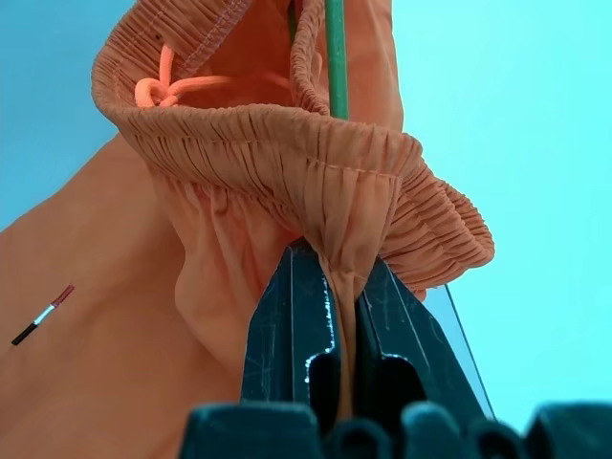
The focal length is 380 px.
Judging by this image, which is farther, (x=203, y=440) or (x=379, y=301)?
(x=379, y=301)

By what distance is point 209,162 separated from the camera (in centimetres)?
9.4

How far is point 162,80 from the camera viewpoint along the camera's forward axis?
12.7 centimetres

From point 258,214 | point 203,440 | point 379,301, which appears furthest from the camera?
point 258,214

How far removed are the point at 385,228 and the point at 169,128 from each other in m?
0.06

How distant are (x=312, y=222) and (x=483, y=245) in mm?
57

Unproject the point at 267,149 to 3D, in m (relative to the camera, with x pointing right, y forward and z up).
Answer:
(-0.007, 0.078, 0.016)

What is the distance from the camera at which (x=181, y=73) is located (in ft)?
0.43

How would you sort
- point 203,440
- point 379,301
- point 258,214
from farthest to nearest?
point 258,214
point 379,301
point 203,440

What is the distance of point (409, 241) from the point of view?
0.09m

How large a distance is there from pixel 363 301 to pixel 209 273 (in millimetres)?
68

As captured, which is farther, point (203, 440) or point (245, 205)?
point (245, 205)

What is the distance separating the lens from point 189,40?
0.422ft

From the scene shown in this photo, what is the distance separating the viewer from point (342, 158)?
6.7 cm

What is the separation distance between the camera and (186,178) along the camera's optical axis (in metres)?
0.11

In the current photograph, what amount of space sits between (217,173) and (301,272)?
40 millimetres

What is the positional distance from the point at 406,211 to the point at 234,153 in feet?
0.14

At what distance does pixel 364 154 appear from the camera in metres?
0.07

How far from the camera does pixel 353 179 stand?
0.07 metres

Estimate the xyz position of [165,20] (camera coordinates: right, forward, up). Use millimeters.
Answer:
(-45, 124, 69)

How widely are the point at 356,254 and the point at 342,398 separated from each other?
0.083 feet

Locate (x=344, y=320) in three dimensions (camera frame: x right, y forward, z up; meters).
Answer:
(0.008, 0.068, -0.017)

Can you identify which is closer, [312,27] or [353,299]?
[353,299]
